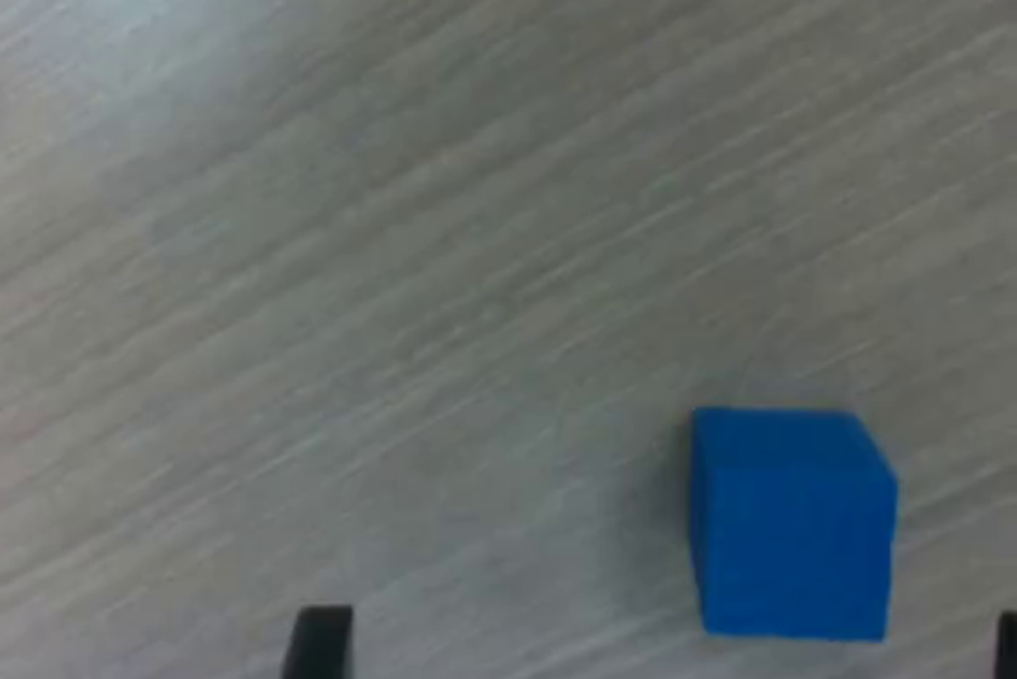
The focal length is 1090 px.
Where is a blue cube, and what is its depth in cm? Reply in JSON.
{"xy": [792, 486], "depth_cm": 15.3}
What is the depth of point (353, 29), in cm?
17.1
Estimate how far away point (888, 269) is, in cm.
17.0
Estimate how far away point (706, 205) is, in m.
0.17
